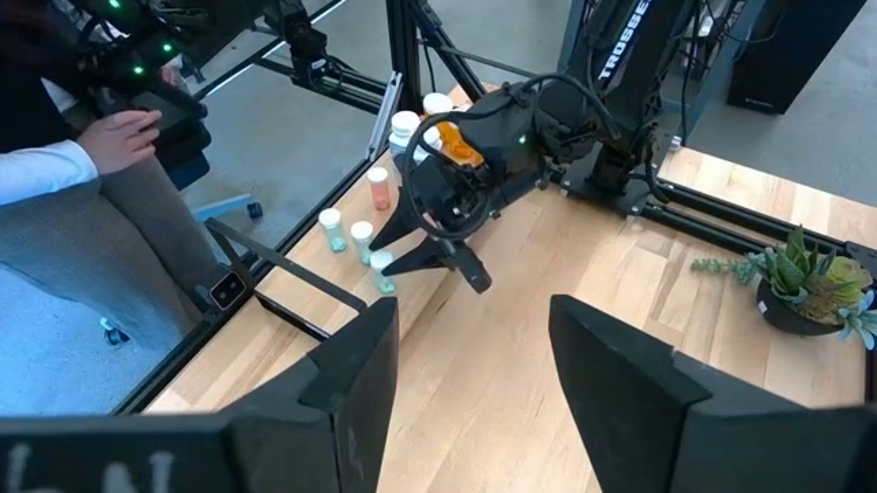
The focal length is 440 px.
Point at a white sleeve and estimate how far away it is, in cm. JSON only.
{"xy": [41, 170], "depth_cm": 58.9}
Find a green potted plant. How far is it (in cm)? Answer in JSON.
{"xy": [814, 295], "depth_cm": 48.3}
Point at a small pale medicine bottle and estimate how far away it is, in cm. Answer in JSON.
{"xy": [381, 258], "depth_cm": 50.8}
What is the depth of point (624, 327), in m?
0.085
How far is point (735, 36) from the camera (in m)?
1.501
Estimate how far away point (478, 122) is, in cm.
41.3
